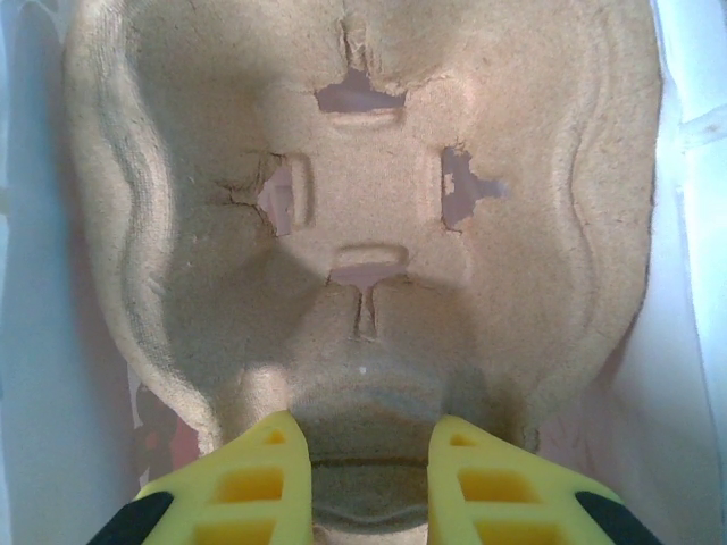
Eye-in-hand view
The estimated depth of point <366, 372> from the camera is 8.6 centimeters.
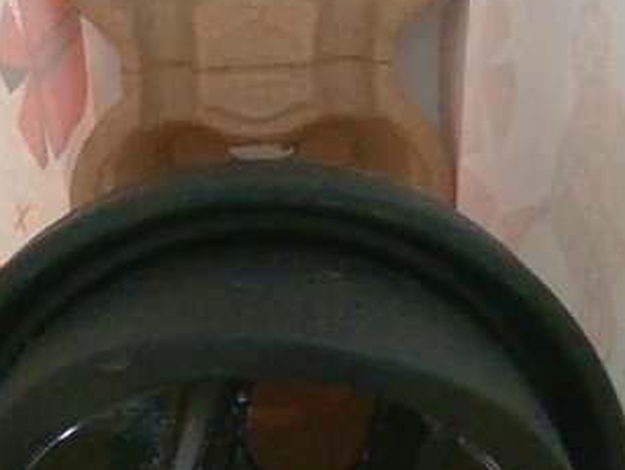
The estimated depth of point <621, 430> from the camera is 9.5 centimeters.
